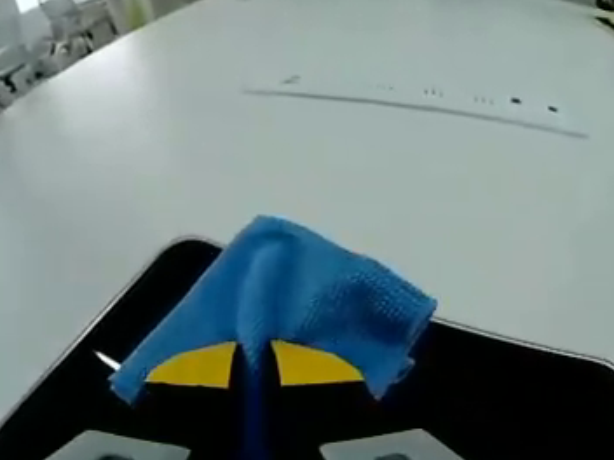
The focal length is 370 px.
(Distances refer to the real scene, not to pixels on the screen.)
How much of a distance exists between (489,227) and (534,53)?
301 mm

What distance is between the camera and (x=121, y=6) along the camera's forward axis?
2943 millimetres

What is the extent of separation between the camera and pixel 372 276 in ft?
0.394

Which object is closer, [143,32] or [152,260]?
[152,260]

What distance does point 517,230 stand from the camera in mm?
170

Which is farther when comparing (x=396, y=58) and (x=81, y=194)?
(x=396, y=58)

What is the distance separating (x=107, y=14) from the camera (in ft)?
10.015

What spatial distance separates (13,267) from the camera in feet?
0.600

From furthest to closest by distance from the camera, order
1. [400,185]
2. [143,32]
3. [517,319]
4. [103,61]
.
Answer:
[143,32] > [103,61] > [400,185] > [517,319]

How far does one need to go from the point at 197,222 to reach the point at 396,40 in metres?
0.319

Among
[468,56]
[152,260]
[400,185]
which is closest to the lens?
[152,260]

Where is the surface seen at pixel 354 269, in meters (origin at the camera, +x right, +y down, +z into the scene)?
(0.016, 0.013, 0.123)

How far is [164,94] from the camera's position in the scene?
34.0 cm

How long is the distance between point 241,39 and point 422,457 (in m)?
0.504

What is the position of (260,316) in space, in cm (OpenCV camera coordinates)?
(-1.5, 3.0, 12.3)

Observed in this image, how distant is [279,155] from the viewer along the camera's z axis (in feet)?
0.777

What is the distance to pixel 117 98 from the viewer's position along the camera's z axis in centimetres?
35.8

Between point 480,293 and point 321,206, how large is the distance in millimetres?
96

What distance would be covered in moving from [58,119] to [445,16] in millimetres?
538

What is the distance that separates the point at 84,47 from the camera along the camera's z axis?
116.30 inches

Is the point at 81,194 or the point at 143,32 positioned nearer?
the point at 81,194

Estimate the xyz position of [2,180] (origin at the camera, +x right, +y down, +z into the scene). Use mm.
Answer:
(-293, -40, 266)
